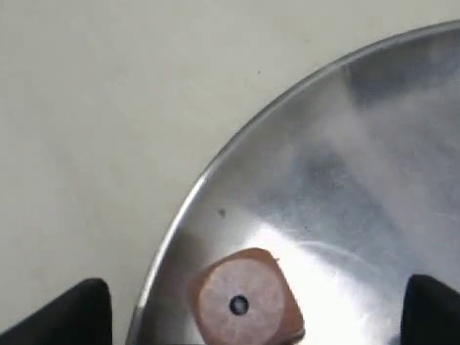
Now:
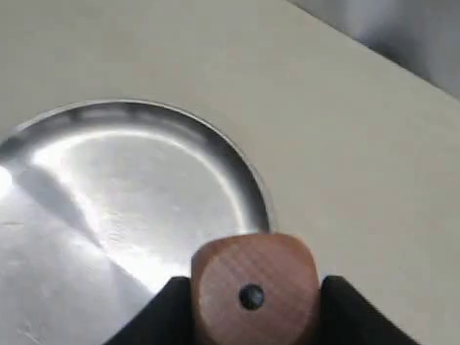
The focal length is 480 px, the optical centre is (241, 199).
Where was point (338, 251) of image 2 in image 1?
out of view
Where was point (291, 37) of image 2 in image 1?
out of view
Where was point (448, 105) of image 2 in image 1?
out of view
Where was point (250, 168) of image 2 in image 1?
out of view
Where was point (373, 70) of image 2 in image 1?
out of view
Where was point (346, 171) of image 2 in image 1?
out of view
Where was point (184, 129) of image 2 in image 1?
out of view
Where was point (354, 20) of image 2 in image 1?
out of view
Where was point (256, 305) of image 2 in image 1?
moved
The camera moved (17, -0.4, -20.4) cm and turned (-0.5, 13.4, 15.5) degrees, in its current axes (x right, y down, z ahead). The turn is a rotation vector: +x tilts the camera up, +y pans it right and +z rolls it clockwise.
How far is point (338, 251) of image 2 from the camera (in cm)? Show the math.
In image 1: out of view, so can't triangulate
Depth ≈ 37.8 cm
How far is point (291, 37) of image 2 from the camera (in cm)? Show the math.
In image 1: out of view, so can't triangulate
Depth ≈ 44.6 cm
